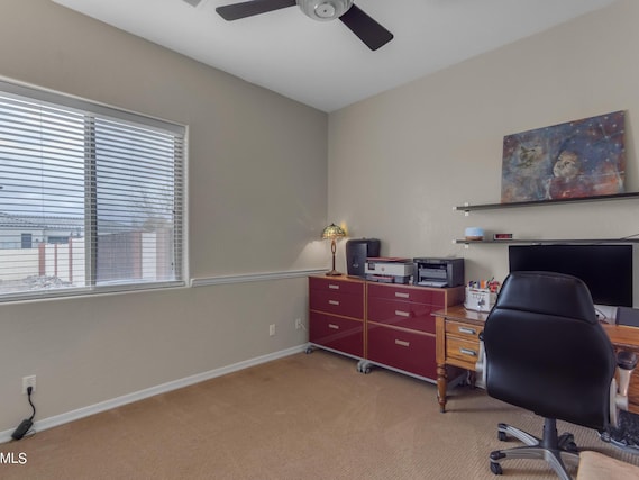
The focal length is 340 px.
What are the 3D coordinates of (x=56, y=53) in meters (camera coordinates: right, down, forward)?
(-1.77, -1.25, 2.18)

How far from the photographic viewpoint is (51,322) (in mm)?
2147

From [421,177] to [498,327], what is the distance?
1901mm

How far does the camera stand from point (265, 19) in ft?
7.76

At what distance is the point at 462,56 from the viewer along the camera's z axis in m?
2.96

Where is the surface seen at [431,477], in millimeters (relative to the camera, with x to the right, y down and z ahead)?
(579, 1229, 1769)

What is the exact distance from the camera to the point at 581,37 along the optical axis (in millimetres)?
2450

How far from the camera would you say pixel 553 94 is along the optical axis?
8.44 ft

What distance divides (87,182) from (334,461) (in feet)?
8.04

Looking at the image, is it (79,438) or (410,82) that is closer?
(79,438)

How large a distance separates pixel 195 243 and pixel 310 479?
6.46ft

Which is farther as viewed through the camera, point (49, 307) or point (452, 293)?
point (452, 293)

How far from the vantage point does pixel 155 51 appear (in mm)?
2651

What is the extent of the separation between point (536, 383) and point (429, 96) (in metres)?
2.60

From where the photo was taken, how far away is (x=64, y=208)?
2247 millimetres

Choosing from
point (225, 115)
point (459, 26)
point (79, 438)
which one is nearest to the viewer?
point (79, 438)

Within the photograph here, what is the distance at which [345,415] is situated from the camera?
2.37m

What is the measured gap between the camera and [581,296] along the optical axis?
1.53 meters

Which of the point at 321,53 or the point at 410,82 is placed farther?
the point at 410,82

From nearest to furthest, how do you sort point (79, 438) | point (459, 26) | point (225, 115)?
point (79, 438)
point (459, 26)
point (225, 115)

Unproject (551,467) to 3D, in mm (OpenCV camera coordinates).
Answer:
(1216, 1191, 1818)

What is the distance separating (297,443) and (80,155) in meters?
2.43

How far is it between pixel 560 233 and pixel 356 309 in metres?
1.76
